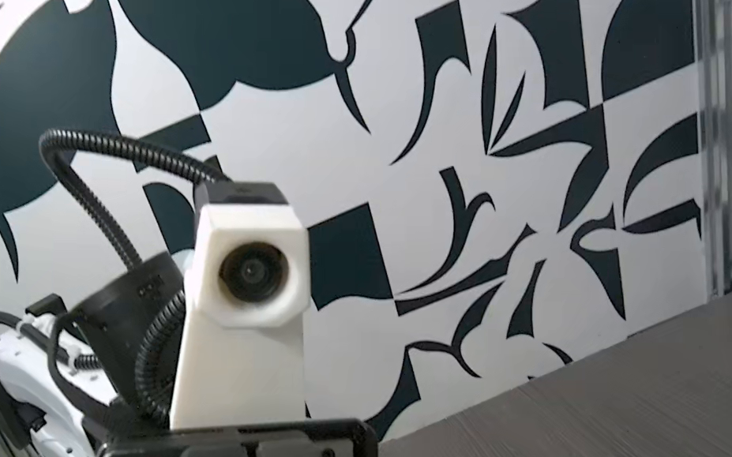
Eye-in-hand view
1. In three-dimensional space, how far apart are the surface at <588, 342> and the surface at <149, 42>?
73.2 cm
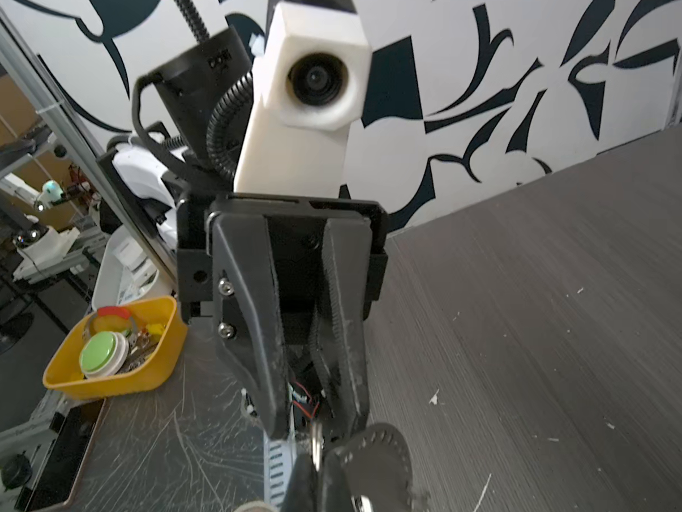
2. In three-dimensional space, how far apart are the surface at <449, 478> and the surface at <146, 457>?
42.0 cm
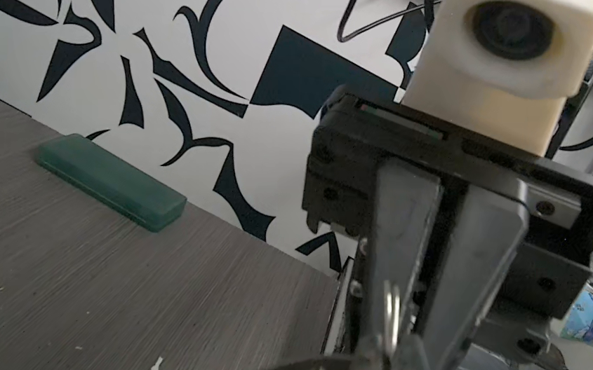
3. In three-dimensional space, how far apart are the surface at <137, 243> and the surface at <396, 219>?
57.8 cm
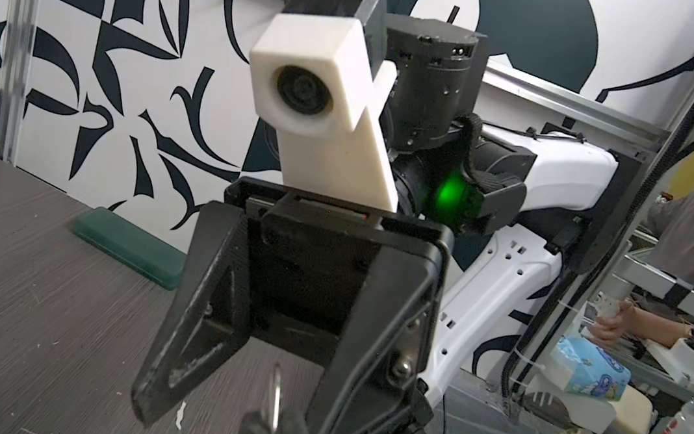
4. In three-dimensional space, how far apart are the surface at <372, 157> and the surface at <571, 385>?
74.5 cm
